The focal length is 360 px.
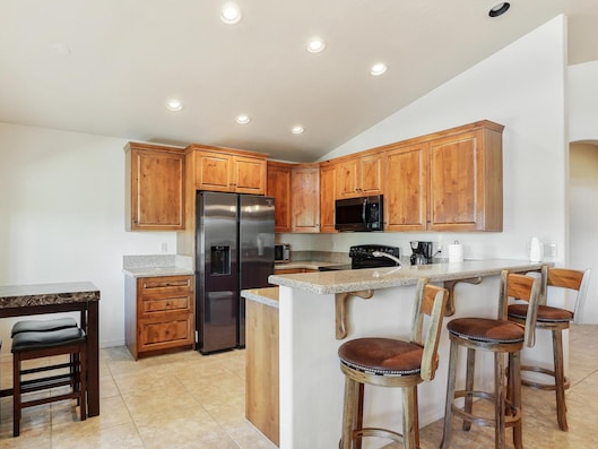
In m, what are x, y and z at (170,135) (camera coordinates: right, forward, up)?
(-1.56, 4.22, 1.07)

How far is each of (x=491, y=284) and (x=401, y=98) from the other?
7.63ft

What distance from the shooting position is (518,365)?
7.53 feet

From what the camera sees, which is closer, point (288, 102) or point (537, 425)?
point (537, 425)

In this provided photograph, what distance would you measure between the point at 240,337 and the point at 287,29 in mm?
3238

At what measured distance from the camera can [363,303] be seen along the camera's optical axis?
2134mm

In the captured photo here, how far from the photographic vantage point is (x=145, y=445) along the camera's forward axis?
218 cm

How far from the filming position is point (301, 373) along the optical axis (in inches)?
73.9

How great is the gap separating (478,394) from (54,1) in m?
3.68

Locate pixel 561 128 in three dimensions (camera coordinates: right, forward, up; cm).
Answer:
(221, 320, 81)

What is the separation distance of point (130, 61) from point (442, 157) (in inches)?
118

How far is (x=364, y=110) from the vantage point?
172 inches

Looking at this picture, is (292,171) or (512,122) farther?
(292,171)

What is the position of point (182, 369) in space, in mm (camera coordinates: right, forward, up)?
(-1177, 3494, -1457)

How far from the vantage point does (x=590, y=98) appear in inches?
166

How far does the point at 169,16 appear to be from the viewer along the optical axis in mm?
2526

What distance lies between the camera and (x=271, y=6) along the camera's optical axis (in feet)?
8.53

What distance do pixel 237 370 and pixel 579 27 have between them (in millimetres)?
4477

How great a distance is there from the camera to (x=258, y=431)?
7.80 feet

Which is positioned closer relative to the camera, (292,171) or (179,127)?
(179,127)

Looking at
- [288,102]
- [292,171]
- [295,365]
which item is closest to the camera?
[295,365]

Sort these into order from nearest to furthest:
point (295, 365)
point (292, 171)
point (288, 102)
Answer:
point (295, 365), point (288, 102), point (292, 171)

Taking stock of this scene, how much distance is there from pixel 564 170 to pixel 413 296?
1.97 metres
